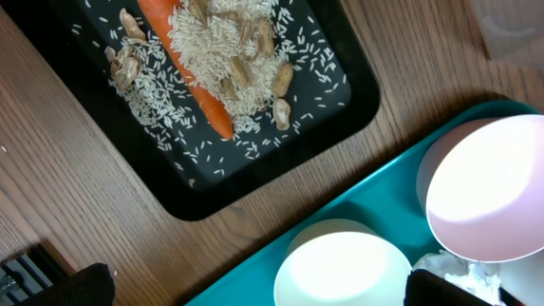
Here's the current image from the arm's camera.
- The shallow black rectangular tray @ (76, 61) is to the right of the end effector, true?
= no
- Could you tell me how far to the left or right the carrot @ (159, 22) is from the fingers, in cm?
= 6.9 left
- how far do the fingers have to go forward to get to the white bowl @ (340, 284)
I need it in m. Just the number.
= 0.156
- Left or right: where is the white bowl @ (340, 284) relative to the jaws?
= right
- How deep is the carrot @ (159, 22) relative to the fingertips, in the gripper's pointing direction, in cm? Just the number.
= 16.3
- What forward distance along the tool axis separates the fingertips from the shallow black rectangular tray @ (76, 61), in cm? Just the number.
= 18.0
